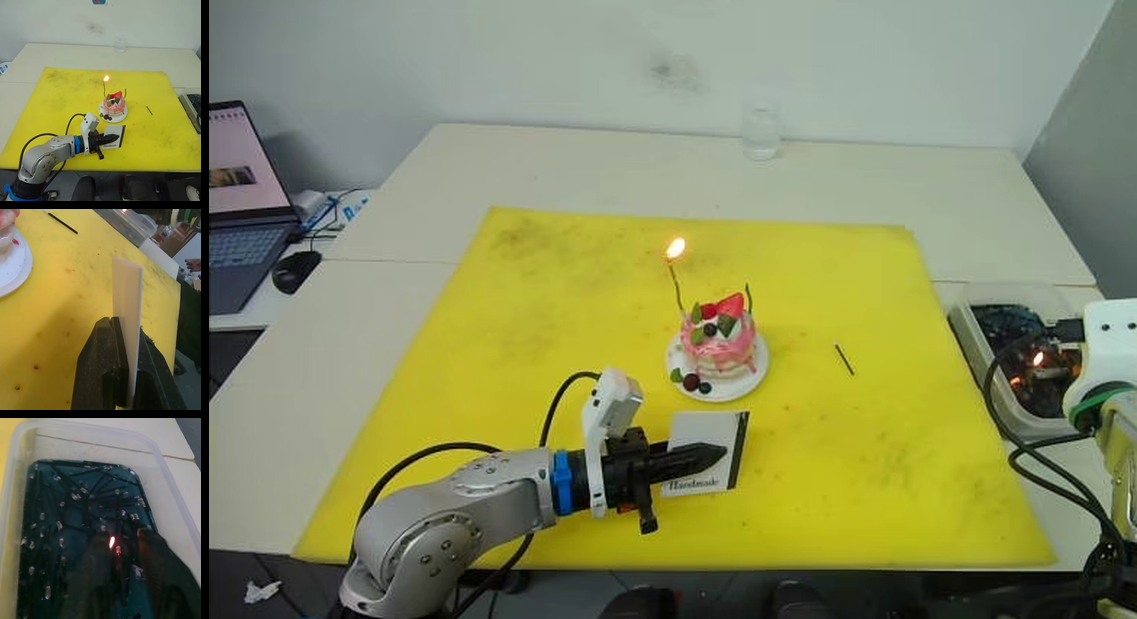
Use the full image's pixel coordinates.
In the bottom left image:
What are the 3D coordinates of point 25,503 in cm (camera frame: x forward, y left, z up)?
(15.0, 6.7, 1.4)

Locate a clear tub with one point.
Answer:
(8, 505)

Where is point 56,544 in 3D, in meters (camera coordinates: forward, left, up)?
(0.139, 0.037, -0.022)

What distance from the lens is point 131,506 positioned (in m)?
0.18

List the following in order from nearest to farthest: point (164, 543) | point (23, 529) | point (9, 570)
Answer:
point (164, 543), point (9, 570), point (23, 529)

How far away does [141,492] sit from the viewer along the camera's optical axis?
0.19m

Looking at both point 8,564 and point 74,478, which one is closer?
point 8,564

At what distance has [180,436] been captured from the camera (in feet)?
1.10

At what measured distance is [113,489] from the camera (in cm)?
18.4

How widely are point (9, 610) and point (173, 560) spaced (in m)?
0.10

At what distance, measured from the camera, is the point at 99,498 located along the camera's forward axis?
17.4 centimetres

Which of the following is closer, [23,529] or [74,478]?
[23,529]

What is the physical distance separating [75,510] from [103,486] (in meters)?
0.05

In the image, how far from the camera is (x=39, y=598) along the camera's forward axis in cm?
11.7

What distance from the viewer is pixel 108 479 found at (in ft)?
0.62

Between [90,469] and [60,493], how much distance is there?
49 mm

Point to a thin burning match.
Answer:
(112, 542)

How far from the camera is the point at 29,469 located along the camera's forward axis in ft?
0.54

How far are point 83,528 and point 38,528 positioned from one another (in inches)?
1.50
